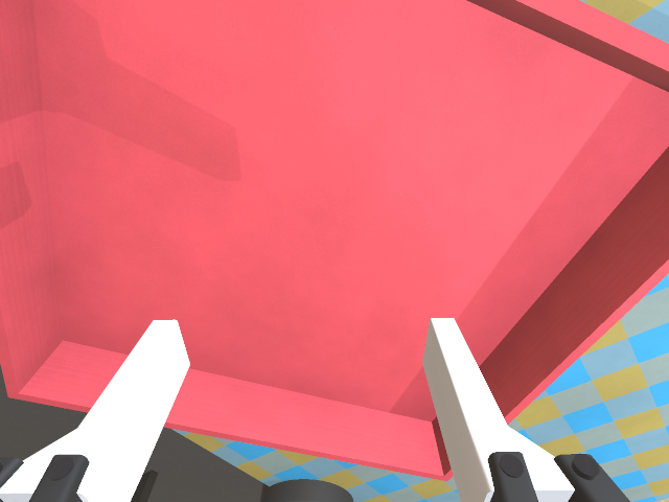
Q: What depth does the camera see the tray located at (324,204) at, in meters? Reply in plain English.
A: The estimated depth of the tray located at (324,204) from the camera is 0.175 meters.
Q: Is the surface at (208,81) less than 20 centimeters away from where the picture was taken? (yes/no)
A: yes
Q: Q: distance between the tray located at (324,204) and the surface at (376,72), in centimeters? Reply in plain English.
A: The distance of the tray located at (324,204) from the surface at (376,72) is about 6.1 centimeters.
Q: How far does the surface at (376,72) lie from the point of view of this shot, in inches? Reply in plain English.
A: The surface at (376,72) appears at a camera distance of 5.6 inches.
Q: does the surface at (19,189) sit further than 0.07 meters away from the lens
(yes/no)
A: yes
